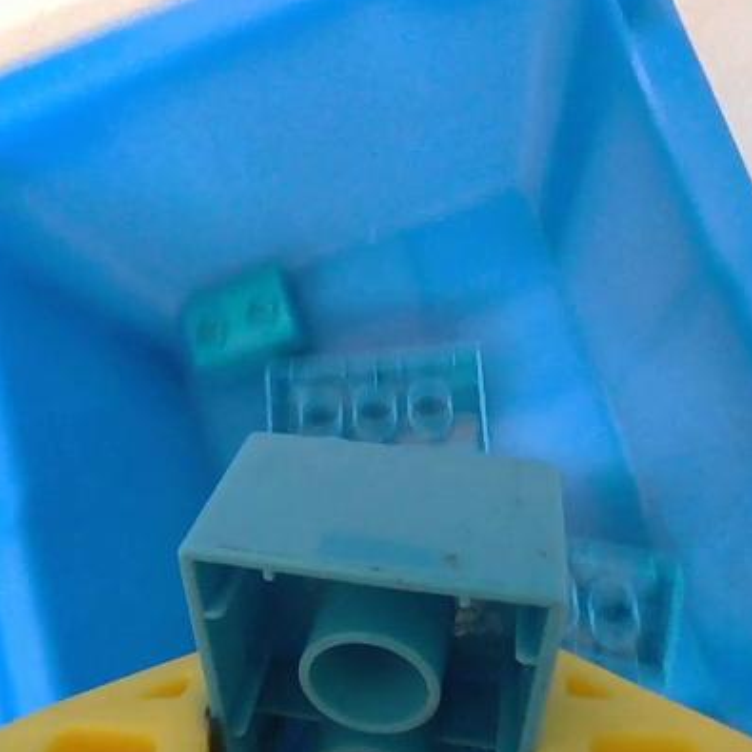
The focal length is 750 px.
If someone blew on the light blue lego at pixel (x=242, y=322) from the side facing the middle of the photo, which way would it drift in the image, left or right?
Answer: Left
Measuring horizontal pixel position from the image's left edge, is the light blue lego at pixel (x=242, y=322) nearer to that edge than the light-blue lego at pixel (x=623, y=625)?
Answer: Yes
